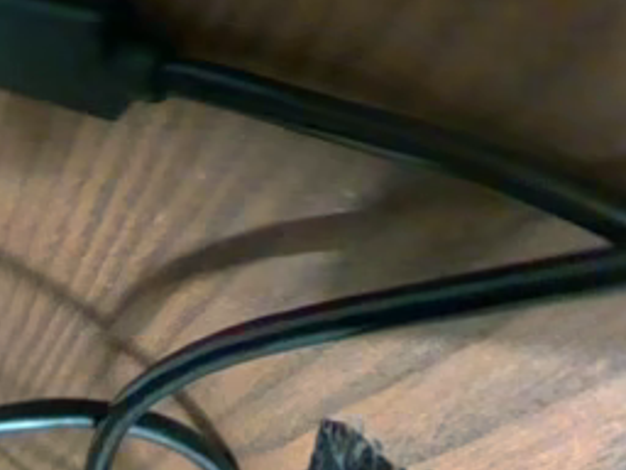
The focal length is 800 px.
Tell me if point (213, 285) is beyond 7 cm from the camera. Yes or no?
yes

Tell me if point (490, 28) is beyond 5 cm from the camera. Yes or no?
yes

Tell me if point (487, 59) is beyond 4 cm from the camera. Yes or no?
yes

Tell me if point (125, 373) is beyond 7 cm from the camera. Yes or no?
yes

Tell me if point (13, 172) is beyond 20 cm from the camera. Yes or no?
no

